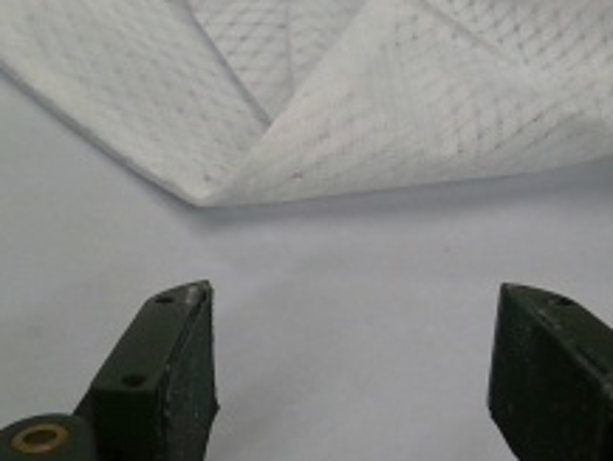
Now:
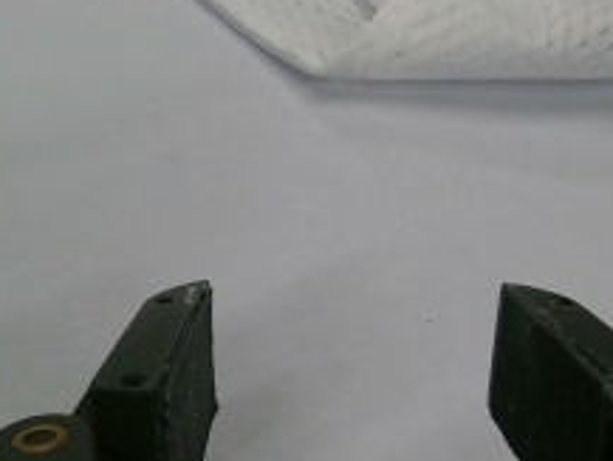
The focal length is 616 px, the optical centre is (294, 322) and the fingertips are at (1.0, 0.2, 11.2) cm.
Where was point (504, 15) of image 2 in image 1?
[409, 122]
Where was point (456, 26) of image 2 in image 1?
[356, 141]
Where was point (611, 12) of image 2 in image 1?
[525, 110]
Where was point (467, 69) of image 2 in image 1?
[373, 184]
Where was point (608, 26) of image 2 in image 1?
[523, 126]
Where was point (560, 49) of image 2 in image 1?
[473, 155]
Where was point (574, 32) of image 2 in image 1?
[486, 136]
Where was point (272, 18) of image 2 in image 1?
[151, 133]
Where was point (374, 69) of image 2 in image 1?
[268, 194]
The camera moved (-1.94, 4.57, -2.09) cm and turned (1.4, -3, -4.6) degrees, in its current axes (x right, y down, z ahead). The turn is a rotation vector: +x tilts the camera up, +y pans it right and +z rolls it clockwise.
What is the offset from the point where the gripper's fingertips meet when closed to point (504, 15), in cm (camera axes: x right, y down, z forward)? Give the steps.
In image 1: (409, 122)
Lens distortion: small
With the camera's turn undone = (409, 122) rotated by (-1.4, 3, 4.6) degrees = (457, 147)
Parallax in y = 147 - 15 = 132 px
Pixels from centre = 147 - 322 = -175 px
Depth = (focal length * move down - pixels from centre * move ahead) / parallax = (616 * 4.57 - (-175) * (-2.09)) / 132 = (2815.12 - 365.75) / 132 = 2449.37 / 132 = 18.6 cm
Right of the camera = (x - centre x) * depth / focal length = (504 - 294) * 18.6 / 616 = 6.3 cm
Down from the camera = (y - centre y) * depth / focal length = (15 - 322) * 18.6 / 616 = -9.3 cm
From the fingertips = (right, down, depth) - fingertips = (6.3, -9.3, 18.6) - (1.0, 0.2, 11.2) = (5.3, -9.5, 7.4) cm
Between the fingers? no
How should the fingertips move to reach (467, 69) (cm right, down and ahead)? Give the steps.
In image 1: (373, 184)
Lens distortion: small
With the camera's turn undone = (373, 184) rotated by (-1.4, 3, 4.6) degrees = (416, 207)
Parallax in y = 207 - 69 = 138 px
Pixels from centre = 207 - 322 = -115 px
Depth = (focal length * move down - pixels from centre * move ahead) / parallax = (616 * 4.57 - (-115) * (-2.09)) / 138 = (2815.12 - 240.35) / 138 = 2574.77 / 138 = 18.7 cm
Right of the camera = (x - centre x) * depth / focal length = (467 - 294) * 18.7 / 616 = 5.3 cm
Down from the camera = (y - centre y) * depth / focal length = (69 - 322) * 18.7 / 616 = -7.7 cm
From the fingertips = (right, down, depth) - fingertips = (5.3, -7.7, 18.7) - (1.0, 0.2, 11.2) = (4.3, -7.9, 7.5) cm
Between the fingers? no
